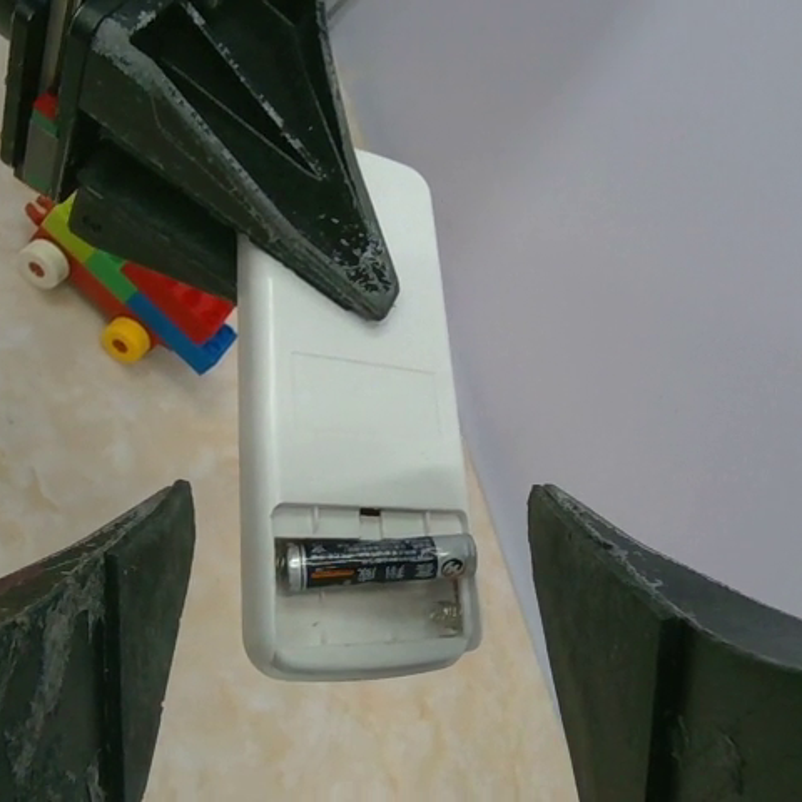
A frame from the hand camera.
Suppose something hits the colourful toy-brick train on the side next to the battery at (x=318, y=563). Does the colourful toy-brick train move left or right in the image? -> left
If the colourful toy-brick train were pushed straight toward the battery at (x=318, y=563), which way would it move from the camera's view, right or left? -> right
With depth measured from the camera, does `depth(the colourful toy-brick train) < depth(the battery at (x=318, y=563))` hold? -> no
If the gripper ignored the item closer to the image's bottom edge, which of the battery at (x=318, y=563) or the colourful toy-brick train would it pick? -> the colourful toy-brick train
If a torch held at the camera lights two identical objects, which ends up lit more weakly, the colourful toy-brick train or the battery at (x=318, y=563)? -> the colourful toy-brick train
